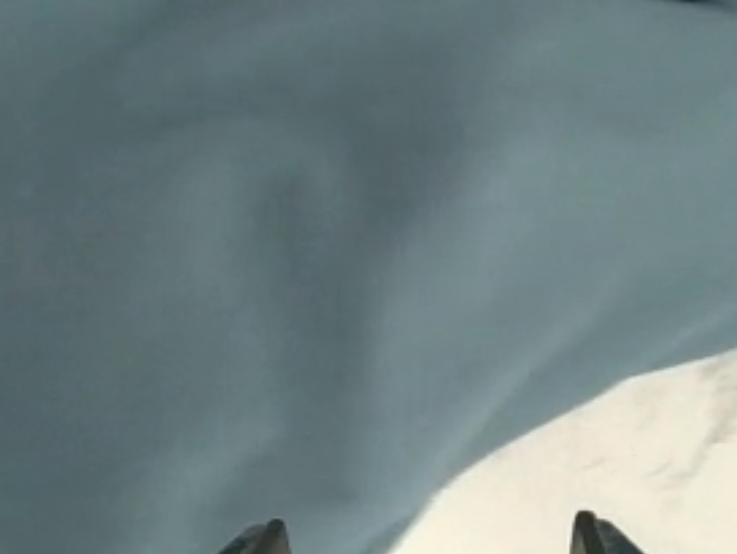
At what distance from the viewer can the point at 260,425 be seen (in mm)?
233

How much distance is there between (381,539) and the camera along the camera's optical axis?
10.26 inches

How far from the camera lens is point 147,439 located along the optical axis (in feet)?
0.741

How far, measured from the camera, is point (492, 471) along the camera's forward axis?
0.977 ft

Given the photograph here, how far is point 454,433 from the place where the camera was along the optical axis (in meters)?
0.249

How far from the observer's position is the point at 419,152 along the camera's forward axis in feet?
0.773

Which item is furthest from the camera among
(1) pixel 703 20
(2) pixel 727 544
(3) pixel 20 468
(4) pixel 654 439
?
(2) pixel 727 544

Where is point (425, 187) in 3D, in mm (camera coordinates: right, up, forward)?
(13, 19, 234)

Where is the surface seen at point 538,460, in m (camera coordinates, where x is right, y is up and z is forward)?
(0.050, -0.054, 0.304)

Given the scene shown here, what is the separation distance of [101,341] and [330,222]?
0.055 metres

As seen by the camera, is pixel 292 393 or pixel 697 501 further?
pixel 697 501

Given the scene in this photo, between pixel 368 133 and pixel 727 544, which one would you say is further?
pixel 727 544

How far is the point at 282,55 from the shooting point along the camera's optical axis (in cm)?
24.2

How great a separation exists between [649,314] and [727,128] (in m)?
0.054

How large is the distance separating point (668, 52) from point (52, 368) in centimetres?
15.8

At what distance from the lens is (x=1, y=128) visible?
22.9cm

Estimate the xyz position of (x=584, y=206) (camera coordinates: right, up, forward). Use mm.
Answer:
(51, 16, 253)

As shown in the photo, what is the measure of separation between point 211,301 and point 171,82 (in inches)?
1.88

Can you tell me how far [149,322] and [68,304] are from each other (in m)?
0.017

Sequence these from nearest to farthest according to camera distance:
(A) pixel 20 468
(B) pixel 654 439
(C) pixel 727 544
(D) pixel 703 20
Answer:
(A) pixel 20 468
(D) pixel 703 20
(B) pixel 654 439
(C) pixel 727 544

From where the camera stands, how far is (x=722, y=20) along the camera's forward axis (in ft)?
0.851

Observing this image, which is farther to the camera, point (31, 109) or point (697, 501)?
point (697, 501)

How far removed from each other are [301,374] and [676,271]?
0.114 metres
